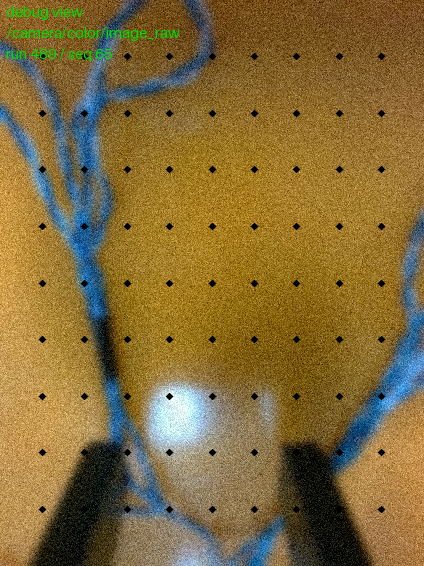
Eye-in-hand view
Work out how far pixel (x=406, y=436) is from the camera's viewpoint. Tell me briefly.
Maybe 10.5 cm.
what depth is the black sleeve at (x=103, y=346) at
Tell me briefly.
Close to 9.4 cm.
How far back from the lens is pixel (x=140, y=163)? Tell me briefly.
That's 8.2 cm.
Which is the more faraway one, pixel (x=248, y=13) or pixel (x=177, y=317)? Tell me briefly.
Pixel (x=177, y=317) is farther.
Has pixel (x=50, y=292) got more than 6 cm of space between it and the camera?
yes
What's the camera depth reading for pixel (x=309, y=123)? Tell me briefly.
Estimated at 7.7 cm.
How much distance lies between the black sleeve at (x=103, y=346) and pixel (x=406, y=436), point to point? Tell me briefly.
Best guess: 9.4 cm.
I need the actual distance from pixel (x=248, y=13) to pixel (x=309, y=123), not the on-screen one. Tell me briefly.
It's about 2.5 cm.
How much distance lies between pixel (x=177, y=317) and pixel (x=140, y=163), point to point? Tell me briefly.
Best guess: 4.0 cm.
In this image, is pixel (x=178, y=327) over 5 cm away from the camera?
yes
